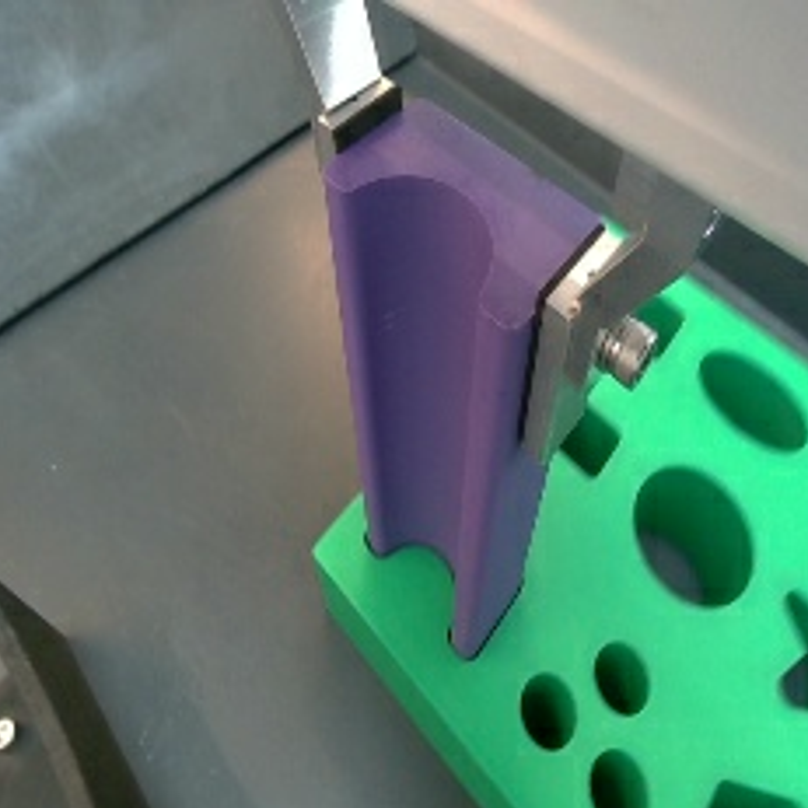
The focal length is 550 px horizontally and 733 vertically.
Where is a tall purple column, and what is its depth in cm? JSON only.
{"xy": [449, 246], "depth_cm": 12.9}
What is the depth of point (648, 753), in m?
0.20
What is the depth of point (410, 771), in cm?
24.2
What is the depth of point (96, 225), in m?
0.36
